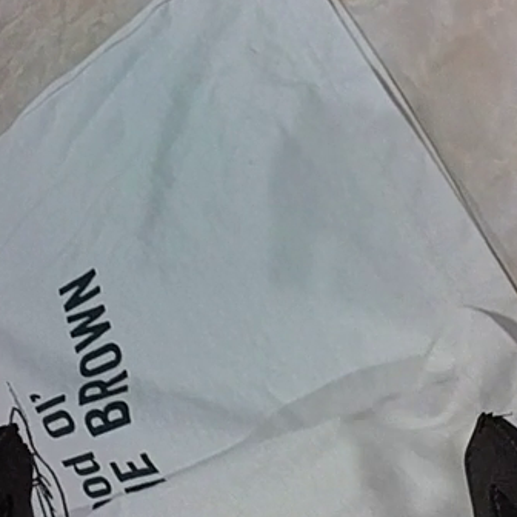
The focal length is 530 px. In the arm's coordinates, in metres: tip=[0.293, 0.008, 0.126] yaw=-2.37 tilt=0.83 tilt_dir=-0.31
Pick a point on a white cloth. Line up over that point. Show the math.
White cloth: pixel (208, 273)
Where the gripper would land: (387, 392)
Offset right in the image: about -0.081 m
Offset up in the image: about 0.055 m
Image right, in the arm's axes = (cos(yaw), sin(yaw)) = (cos(-2.37), sin(-2.37)) = (-0.717, -0.697)
Image up, in the arm's axes = (-sin(yaw), cos(yaw)) = (0.697, -0.717)
Move = offset right * image right + offset up * image up = -0.081 * (-0.717, -0.697) + 0.055 * (0.697, -0.717) = (0.096, 0.017) m
Target = tip + move = (0.293, 0.008) + (0.096, 0.017) = (0.389, 0.025) m
Distance to move = sqrt(0.096^2 + 0.017^2) = 0.097 m
Lined up already (within 0.02 m)? 0.097 >= 0.02, so no
